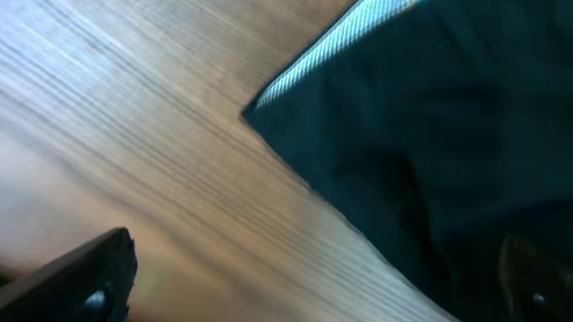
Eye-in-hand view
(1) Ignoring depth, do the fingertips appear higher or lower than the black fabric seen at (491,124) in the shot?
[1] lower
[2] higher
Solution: 1
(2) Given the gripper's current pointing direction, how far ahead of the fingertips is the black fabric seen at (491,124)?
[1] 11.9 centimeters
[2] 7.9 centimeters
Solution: 1
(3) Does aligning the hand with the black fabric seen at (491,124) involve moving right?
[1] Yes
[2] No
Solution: 1
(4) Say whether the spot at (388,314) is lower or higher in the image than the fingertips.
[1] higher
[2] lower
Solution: 2
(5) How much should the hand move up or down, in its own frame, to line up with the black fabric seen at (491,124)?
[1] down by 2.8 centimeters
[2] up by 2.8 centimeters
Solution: 1
